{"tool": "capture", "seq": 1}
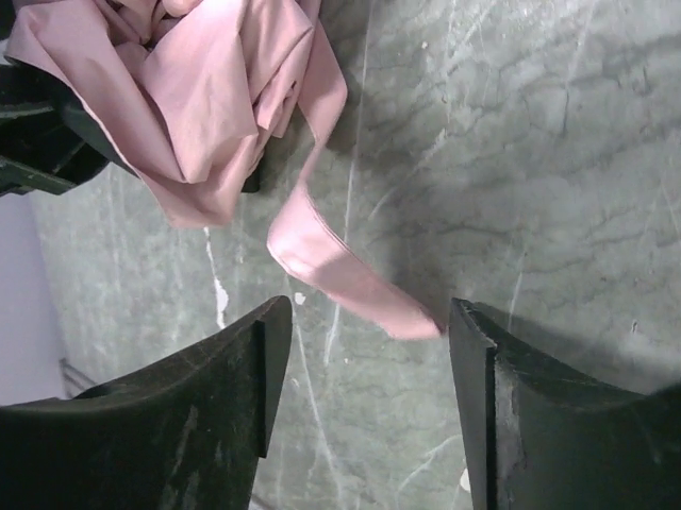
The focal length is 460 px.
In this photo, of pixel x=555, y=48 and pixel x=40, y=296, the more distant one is pixel x=40, y=296.
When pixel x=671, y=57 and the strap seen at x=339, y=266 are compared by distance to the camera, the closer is pixel x=671, y=57.
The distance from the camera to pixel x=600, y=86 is one hundred six millimetres.
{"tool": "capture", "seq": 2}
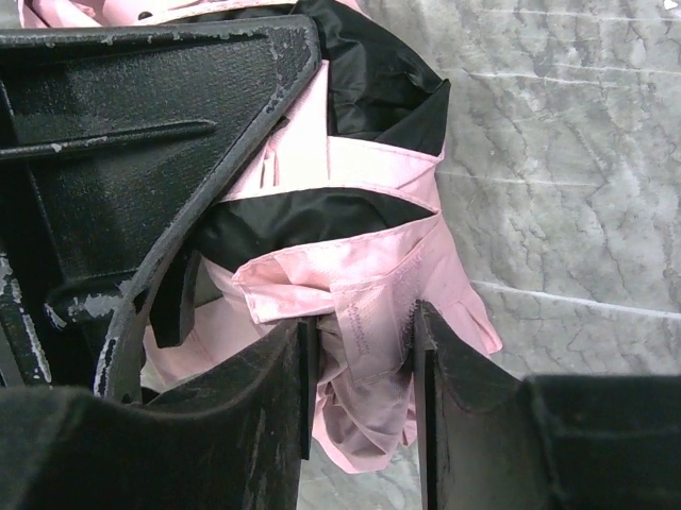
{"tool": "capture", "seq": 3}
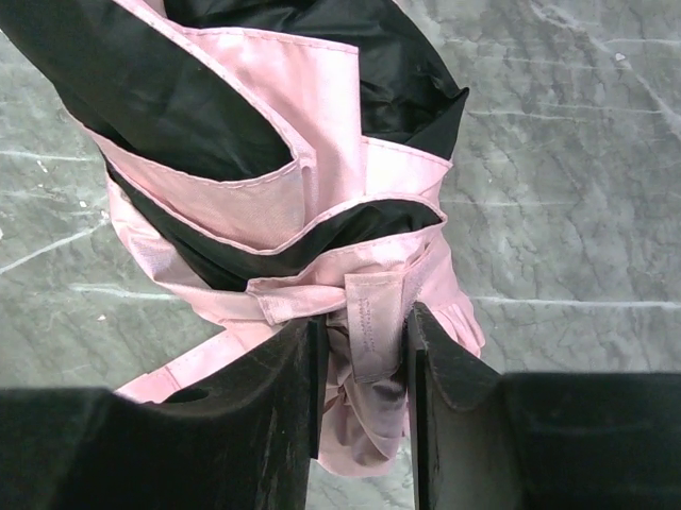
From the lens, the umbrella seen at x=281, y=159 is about ninety-five millimetres away.
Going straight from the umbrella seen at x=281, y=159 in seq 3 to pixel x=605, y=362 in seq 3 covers one hundred seventy-seven millimetres.
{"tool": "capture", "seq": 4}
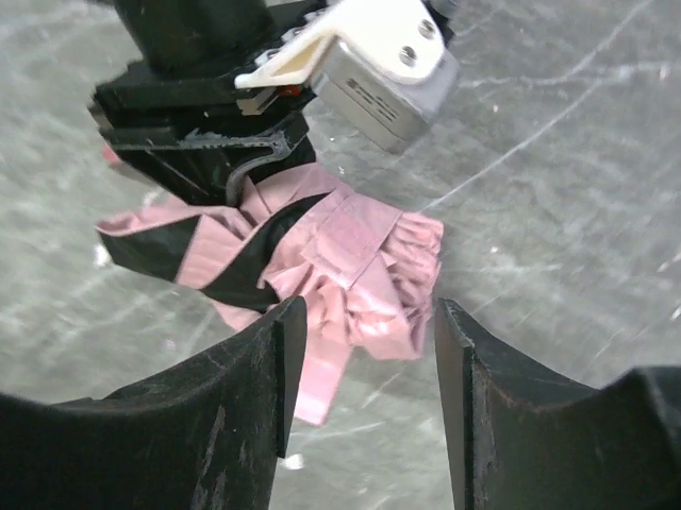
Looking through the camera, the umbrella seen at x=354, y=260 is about two hundred thirty-five millimetres away.
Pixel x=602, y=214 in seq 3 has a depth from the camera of one hundred seventy-seven millimetres.
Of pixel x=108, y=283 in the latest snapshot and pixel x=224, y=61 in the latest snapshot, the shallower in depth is pixel x=224, y=61 in the latest snapshot.
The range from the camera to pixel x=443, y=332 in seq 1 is one hundred fifty-eight millimetres.
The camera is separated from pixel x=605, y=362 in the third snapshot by one hundred ninety-four millimetres.
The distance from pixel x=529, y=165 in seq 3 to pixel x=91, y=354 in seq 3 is one hundred eighty-nine millimetres.
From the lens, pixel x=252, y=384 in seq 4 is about ninety-four millimetres away.
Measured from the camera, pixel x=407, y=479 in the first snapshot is one hundred eighty-six millimetres away.
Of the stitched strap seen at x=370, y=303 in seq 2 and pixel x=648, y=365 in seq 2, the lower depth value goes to the stitched strap seen at x=370, y=303 in seq 2.
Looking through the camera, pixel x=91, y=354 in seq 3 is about one hundred ninety-four millimetres away.
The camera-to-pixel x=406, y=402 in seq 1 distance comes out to one hundred seventy-eight millimetres.
